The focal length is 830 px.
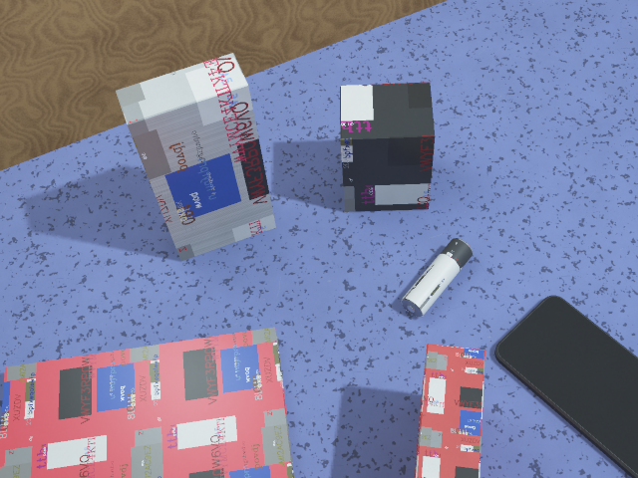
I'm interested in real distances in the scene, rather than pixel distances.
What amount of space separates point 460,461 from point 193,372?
220 mm

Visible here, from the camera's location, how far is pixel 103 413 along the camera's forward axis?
0.610 m

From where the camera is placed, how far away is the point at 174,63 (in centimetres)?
100.6

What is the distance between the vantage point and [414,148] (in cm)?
63.8

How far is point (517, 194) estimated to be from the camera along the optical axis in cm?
71.1

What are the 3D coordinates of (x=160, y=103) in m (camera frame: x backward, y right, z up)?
(-0.554, -0.105, 0.091)

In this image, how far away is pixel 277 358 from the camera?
62.5 centimetres

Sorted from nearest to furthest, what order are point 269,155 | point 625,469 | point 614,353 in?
point 625,469 < point 614,353 < point 269,155

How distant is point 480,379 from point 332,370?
14.5 centimetres

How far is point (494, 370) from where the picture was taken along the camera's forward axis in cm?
62.7

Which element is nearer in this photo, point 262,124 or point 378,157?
point 378,157

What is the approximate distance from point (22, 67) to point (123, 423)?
0.484 m

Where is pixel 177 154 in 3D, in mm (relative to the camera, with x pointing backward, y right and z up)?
(-588, -100, 60)

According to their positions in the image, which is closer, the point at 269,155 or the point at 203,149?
the point at 203,149

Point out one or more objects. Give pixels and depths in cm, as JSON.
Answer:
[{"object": "battery", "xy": [437, 277], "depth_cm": 65.0}, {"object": "box", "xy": [387, 145], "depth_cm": 63.5}]

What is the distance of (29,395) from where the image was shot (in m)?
0.621

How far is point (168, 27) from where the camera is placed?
959 millimetres

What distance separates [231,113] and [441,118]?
0.837ft
